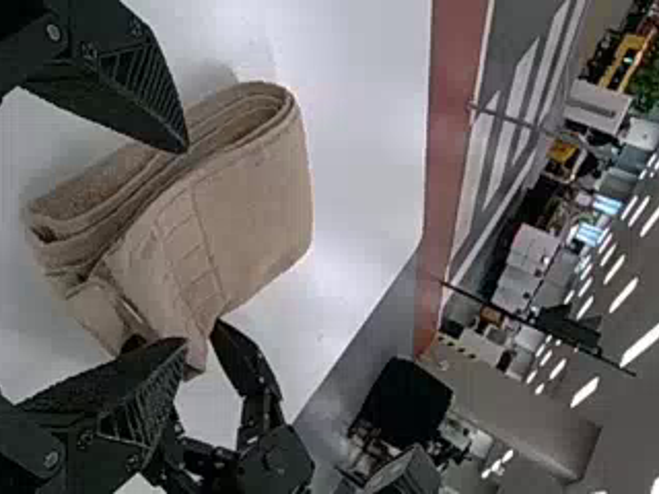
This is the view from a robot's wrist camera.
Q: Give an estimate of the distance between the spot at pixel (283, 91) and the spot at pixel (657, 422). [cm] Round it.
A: Around 482 centimetres.
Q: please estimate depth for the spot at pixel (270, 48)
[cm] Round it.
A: Around 34 centimetres.
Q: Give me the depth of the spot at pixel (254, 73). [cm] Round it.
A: Around 34 centimetres.
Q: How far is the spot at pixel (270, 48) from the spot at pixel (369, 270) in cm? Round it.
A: Around 46 centimetres.
